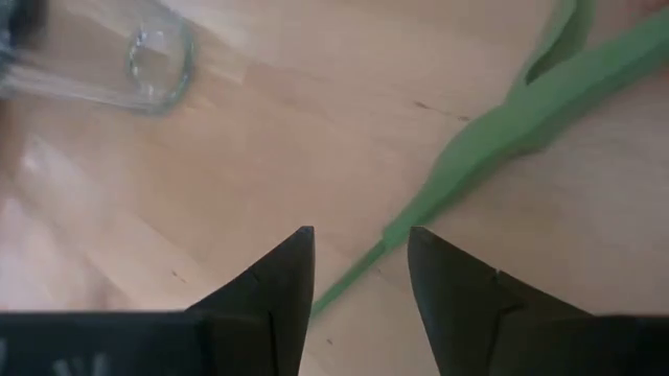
Q: Depth-wise, the spot at column 294, row 353 or the spot at column 344, row 357: which comes first?
A: the spot at column 294, row 353
Q: need distance the spot at column 235, row 188 to the spot at column 17, row 253
Report lengths in millimetres. Roughly is fine.
A: 234 mm
Q: Which is closer: the spot at column 411, row 155, the spot at column 235, row 188?
A: the spot at column 411, row 155
Q: Compare the depth of the spot at column 17, row 253 and the spot at column 300, row 271. Which is farther?
A: the spot at column 17, row 253
Q: What depth would a depth sensor at the camera report for the spot at column 297, row 122 (millimetres)? Roughly is fine.
A: 149 mm
